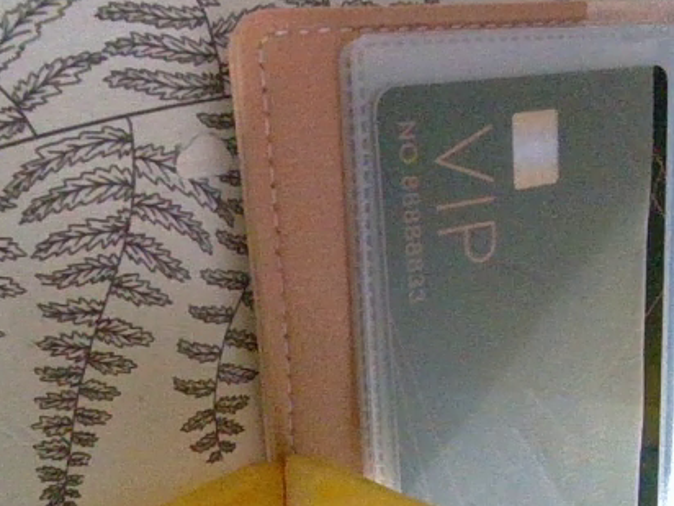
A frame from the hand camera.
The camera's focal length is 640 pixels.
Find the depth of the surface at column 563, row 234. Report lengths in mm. 103
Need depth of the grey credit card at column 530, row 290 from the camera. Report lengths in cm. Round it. 10
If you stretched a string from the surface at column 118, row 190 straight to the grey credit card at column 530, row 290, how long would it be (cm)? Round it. 6
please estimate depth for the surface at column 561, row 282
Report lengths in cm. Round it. 10
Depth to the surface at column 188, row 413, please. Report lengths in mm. 87
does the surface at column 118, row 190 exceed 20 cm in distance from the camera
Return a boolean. false
